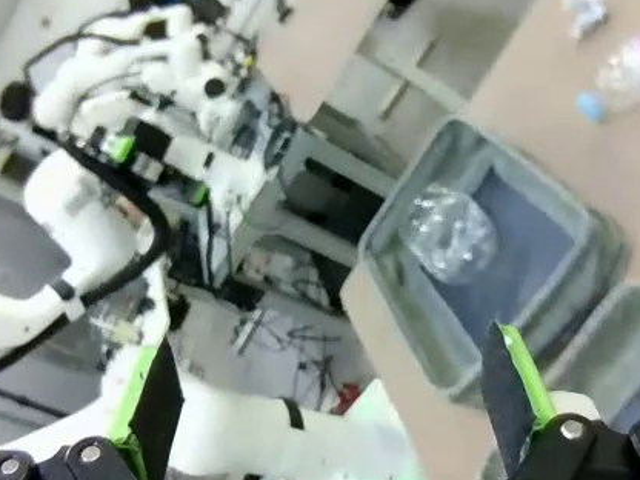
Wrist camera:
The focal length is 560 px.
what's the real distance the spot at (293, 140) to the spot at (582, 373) 1.27 metres
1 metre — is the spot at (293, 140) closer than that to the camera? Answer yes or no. no
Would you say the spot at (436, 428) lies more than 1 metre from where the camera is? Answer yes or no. no
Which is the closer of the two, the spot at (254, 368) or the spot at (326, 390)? the spot at (326, 390)
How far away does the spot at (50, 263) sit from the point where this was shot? 3.94 metres
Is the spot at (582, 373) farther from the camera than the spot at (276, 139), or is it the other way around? the spot at (276, 139)
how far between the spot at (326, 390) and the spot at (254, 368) 0.73 metres
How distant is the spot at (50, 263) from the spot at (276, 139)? 2.99 metres
